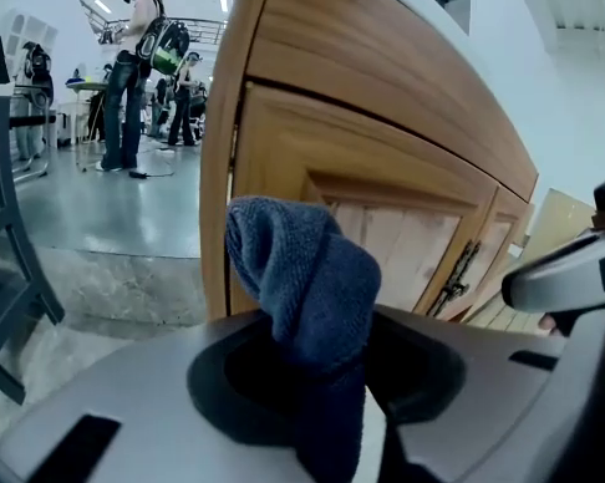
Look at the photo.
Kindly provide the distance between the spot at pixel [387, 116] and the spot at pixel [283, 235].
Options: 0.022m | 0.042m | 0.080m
0.080m

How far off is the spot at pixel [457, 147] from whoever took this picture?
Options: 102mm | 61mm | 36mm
102mm

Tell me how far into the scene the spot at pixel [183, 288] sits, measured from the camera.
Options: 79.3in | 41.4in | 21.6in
21.6in

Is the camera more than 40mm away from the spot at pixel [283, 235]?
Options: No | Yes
Yes

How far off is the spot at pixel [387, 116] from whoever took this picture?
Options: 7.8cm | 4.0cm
7.8cm

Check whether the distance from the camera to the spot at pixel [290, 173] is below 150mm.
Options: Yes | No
Yes

